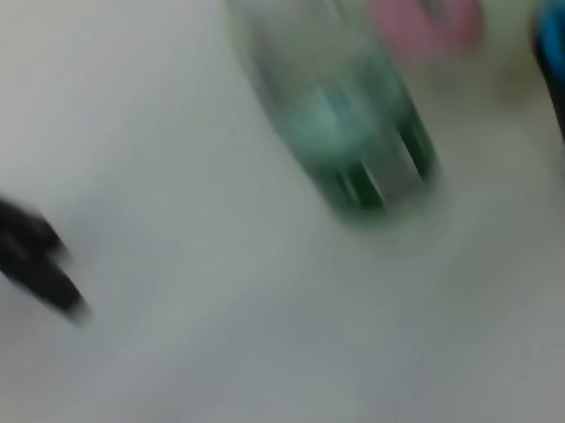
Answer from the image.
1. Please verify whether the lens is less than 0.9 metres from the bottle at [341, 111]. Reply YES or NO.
YES
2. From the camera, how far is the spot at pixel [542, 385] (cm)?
It's roughly 41.8 centimetres from the lens.
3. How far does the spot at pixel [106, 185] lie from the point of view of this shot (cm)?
Its depth is about 60.0 centimetres.
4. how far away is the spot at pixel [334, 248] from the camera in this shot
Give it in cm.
Looks like 50.2 centimetres.
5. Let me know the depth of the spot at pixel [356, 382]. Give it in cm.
Depth: 45.4 centimetres.
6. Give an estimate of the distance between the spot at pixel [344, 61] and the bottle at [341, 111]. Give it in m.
Roughly 0.022 metres.
